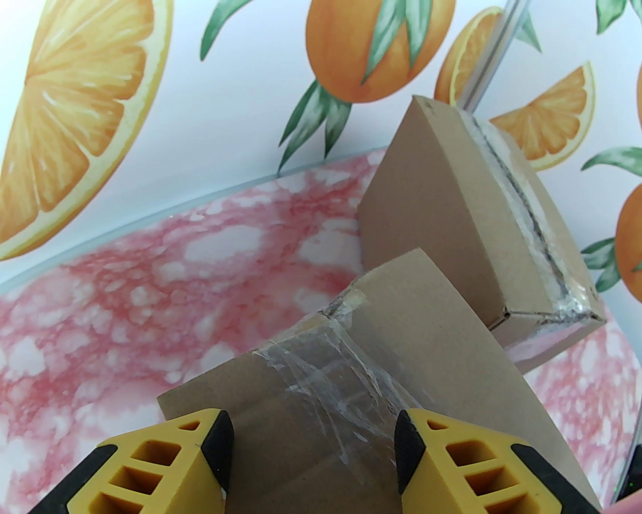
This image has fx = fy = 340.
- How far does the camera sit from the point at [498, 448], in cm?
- ~6.0 cm
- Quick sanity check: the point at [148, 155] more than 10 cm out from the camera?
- yep
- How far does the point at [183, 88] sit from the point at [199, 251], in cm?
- ~16.2 cm
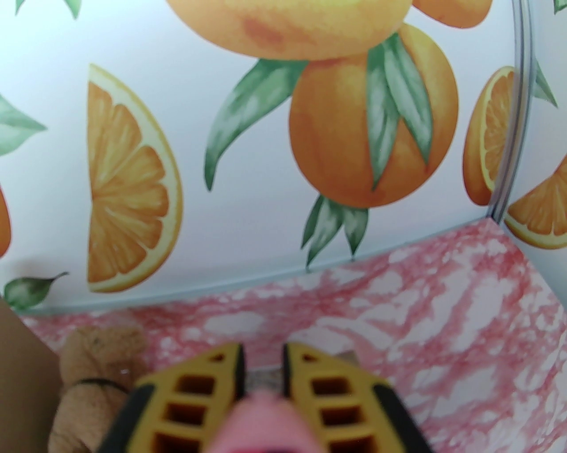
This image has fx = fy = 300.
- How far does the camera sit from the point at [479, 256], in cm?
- ~40.2 cm
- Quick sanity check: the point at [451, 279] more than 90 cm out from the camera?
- nope
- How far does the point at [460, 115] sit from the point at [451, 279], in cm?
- ~25.6 cm
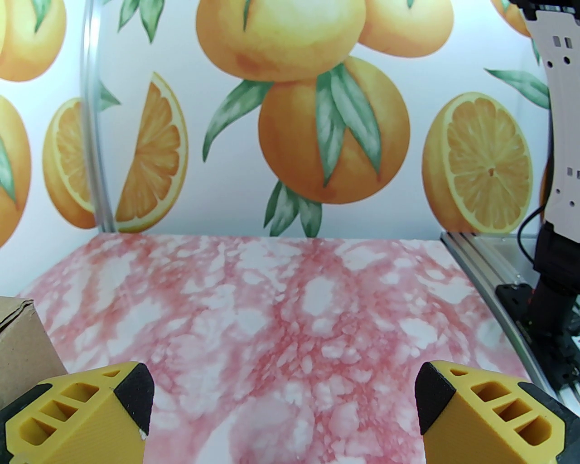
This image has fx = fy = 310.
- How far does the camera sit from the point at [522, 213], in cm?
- ~49.6 cm
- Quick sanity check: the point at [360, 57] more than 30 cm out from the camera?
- yep
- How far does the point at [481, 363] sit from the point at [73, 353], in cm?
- ~42.7 cm
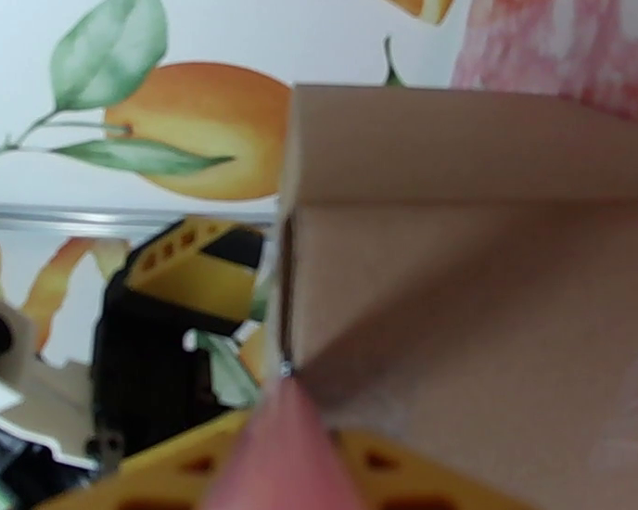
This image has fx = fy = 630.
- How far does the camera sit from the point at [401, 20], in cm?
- ~58.9 cm
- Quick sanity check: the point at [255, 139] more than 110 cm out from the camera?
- nope
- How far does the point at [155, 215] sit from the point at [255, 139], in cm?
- ~23.7 cm
